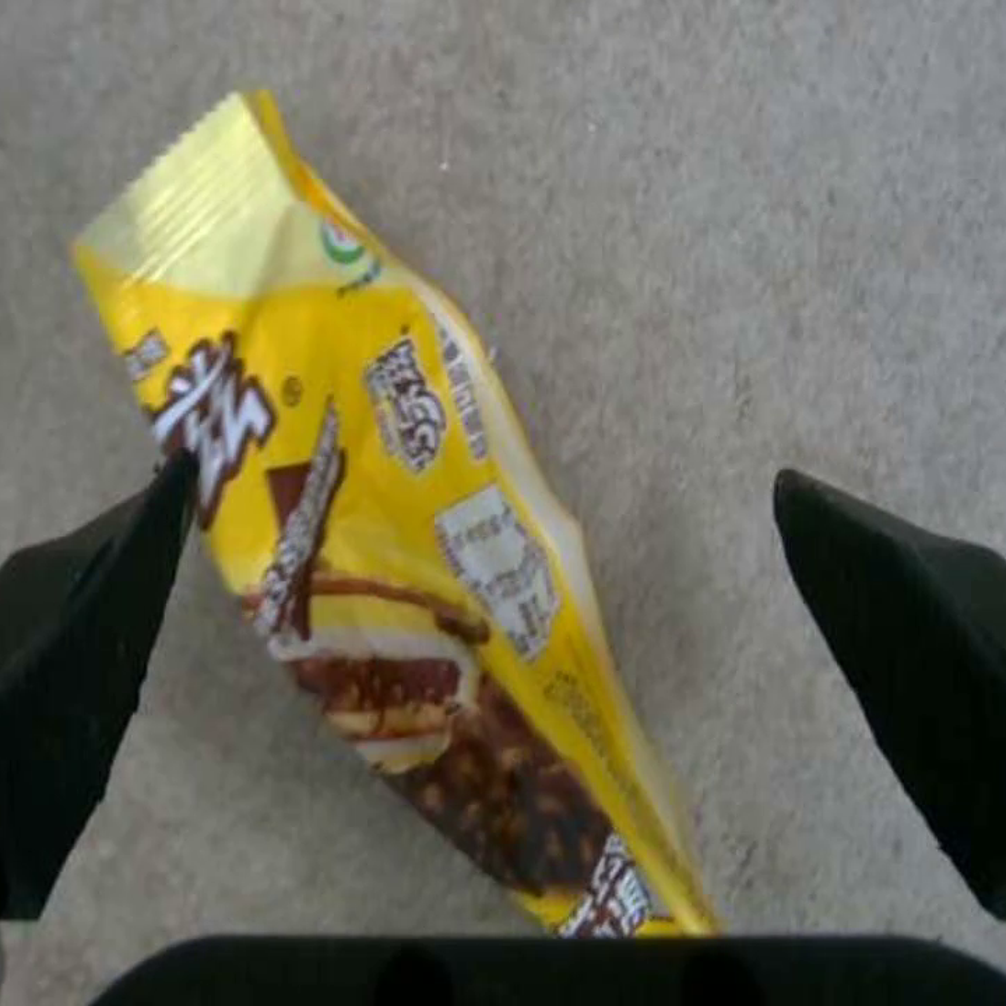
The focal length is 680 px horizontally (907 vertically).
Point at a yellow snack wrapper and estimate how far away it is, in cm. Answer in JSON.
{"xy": [393, 560], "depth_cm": 14.2}
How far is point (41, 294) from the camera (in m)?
0.14
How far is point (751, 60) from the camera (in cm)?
17.8
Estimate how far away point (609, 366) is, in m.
0.18
